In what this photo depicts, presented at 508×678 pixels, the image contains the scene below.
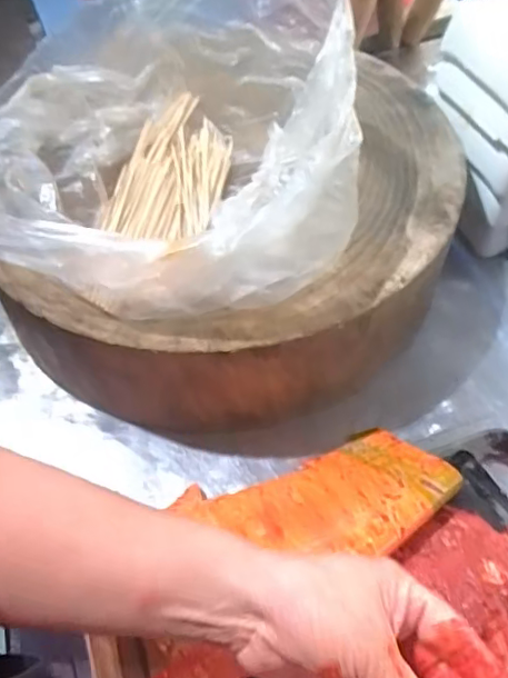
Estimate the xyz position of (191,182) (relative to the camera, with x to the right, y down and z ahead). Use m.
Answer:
(-0.048, -0.121, 0.479)

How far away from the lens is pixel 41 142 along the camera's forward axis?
51.1 cm

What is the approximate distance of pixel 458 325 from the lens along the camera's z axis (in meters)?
0.556

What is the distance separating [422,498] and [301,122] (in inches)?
10.08

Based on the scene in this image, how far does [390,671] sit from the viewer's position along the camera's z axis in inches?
11.26

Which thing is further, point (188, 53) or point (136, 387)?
point (188, 53)

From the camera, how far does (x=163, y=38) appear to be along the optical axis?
1.688 ft

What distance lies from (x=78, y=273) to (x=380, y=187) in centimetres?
24.7

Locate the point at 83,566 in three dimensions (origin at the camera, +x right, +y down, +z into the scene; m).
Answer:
(-0.082, 0.108, 0.303)

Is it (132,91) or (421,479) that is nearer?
(421,479)

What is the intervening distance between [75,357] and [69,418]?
0.078 metres

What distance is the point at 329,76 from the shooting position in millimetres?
413

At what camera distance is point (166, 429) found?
48.9cm

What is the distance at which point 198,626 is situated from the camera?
0.994 feet

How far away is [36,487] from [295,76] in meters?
0.355

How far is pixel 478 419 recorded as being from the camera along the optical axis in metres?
0.481

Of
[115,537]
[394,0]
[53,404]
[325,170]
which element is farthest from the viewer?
[394,0]

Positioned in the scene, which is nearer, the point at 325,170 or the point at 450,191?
the point at 325,170

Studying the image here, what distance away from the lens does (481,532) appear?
1.376 feet

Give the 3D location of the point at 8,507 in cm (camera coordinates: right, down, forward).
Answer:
(-12.2, 8.3, 30.9)

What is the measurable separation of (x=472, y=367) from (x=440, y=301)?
7.7 cm

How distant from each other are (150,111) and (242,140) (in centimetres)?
8.1

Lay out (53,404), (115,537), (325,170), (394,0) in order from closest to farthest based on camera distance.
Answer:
(115,537), (325,170), (53,404), (394,0)
